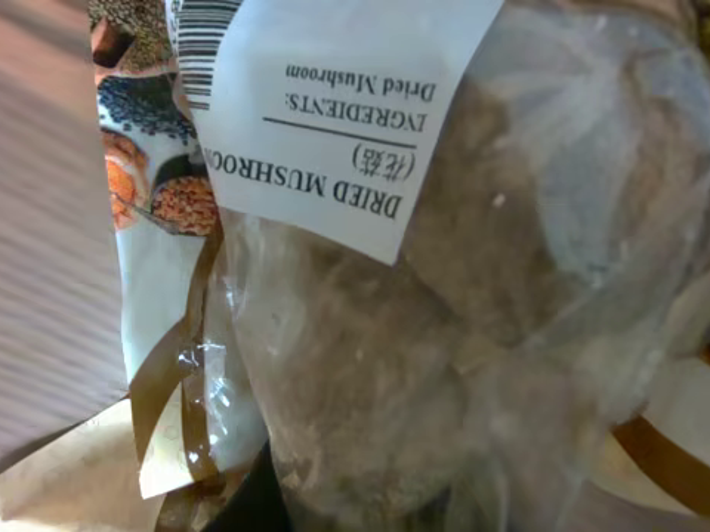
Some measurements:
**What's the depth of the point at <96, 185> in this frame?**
94 millimetres.

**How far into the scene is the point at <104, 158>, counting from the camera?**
93 millimetres.

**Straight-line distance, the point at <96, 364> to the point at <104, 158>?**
45 millimetres.

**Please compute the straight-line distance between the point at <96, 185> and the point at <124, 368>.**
40 millimetres.

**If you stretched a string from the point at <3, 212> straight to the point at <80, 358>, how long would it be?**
33 millimetres.

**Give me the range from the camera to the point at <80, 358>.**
105 millimetres.

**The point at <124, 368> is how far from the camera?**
106 millimetres.

